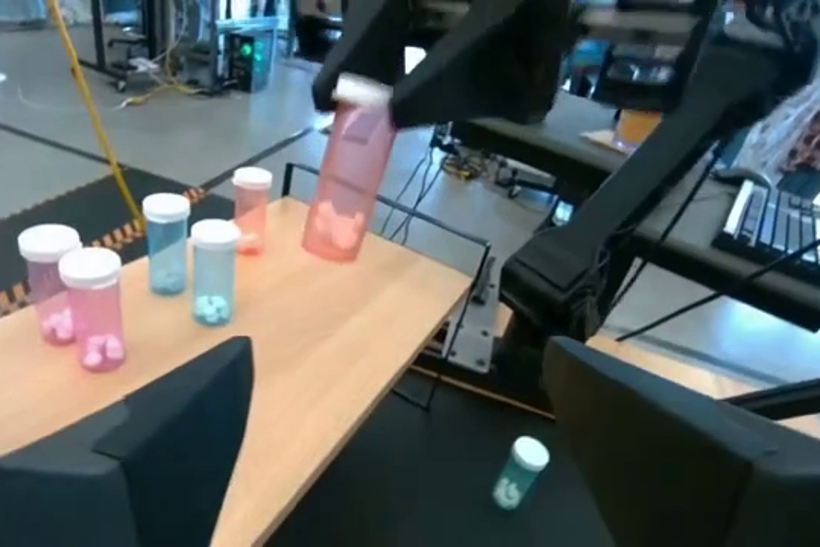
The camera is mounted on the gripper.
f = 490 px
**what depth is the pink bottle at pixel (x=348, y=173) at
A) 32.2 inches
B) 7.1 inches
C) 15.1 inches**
B

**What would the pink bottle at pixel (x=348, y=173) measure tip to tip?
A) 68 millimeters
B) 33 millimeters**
A

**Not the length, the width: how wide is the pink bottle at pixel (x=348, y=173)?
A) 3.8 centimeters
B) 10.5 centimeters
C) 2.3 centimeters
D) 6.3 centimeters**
C

